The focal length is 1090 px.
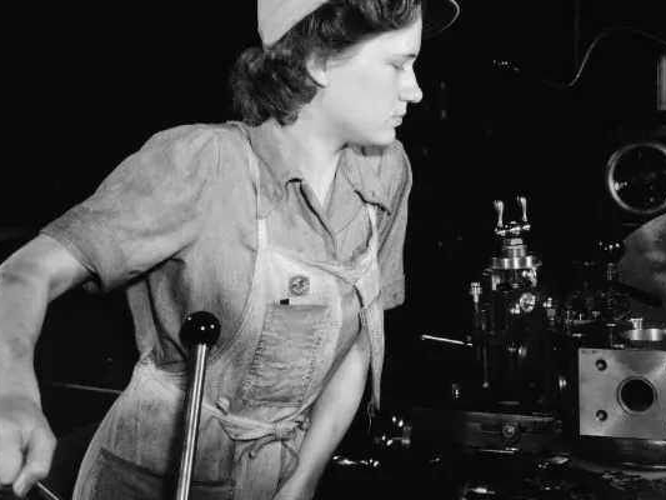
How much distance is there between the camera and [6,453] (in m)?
1.23

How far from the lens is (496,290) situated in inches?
101

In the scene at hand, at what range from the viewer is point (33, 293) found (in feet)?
5.00

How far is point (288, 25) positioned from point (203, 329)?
744 mm

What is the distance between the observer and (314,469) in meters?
2.05

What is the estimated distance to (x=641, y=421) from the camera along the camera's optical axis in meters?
2.31

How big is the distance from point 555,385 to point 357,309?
0.71 meters

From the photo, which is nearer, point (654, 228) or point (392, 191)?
point (392, 191)

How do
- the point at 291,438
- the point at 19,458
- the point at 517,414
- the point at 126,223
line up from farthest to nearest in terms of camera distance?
the point at 517,414 > the point at 291,438 > the point at 126,223 > the point at 19,458

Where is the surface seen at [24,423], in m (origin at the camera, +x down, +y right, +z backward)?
(0.20, -0.36, -1.27)

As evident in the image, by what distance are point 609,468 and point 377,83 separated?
1023mm

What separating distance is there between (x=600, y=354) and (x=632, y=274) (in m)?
0.67

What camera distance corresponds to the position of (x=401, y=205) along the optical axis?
89.8 inches

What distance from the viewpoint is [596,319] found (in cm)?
257

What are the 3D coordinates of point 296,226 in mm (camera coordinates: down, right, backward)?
(-42, -66, -1977)

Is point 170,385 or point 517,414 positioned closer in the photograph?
point 170,385

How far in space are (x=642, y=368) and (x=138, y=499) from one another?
1.08m

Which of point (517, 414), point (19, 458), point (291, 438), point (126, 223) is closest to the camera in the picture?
point (19, 458)

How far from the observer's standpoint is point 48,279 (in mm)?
1588

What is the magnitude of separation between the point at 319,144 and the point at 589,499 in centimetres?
88

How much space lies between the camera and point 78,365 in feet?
14.1

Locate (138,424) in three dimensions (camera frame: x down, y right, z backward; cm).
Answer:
(31, -34, -193)

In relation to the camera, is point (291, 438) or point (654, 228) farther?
point (654, 228)
